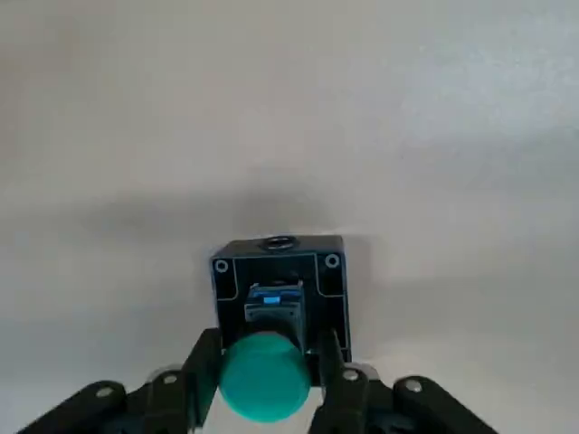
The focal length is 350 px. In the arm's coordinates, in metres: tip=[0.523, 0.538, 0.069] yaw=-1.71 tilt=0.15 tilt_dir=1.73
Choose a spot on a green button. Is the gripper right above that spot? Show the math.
Green button: pixel (266, 378)
Spot straight below the gripper: (271, 341)
Gap right in the picture: about 0.003 m
Gap up in the picture: about -0.002 m
Picture right, in the arm's axes = (cos(yaw), sin(yaw)) = (cos(-1.71), sin(-1.71)) = (-0.139, -0.990)
Picture up, in the arm's axes = (-sin(yaw), cos(yaw)) = (0.990, -0.139)
Move = gap right * picture right + gap up * picture up = 0.003 * (-0.139, -0.990) + (-0.002) * (0.990, -0.139) = (-0.002, -0.003) m
Goal = tip + move = (0.523, 0.538) + (-0.002, -0.003) = (0.521, 0.535) m
Length of the move = sqrt((-0.002)^2 + (-0.003)^2) = 0.004 m
Lined up (within 0.02 m)? 0.004 < 0.02, so yes
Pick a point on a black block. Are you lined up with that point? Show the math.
Black block: pixel (280, 263)
Spot straight below the gripper: (271, 341)
Gap right in the picture: about 0.000 m
Gap up in the picture: about 0.028 m
Picture right, in the arm's axes = (cos(yaw), sin(yaw)) = (cos(-1.71), sin(-1.71)) = (-0.139, -0.990)
Picture up, in the arm's axes = (-sin(yaw), cos(yaw)) = (0.990, -0.139)
Move = gap right * picture right + gap up * picture up = 0.000 * (-0.139, -0.990) + 0.028 * (0.990, -0.139) = (0.028, -0.004) m
Goal = tip + move = (0.523, 0.538) + (0.028, -0.004) = (0.551, 0.534) m
Length of the move = sqrt(0.028^2 + (-0.004)^2) = 0.028 m
Lined up (within 0.02 m)? 0.028 >= 0.02, so no
